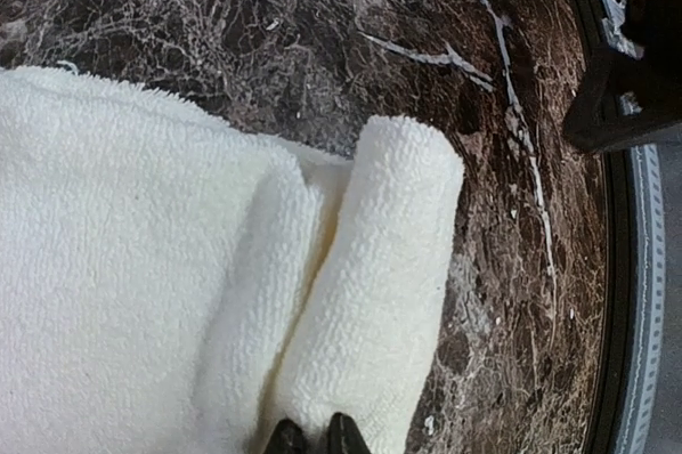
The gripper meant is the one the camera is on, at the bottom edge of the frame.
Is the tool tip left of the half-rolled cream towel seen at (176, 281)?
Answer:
nope
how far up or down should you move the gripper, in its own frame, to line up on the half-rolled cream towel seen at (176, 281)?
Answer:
up by 40 mm
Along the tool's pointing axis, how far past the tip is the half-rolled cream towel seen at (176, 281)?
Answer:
around 11 mm
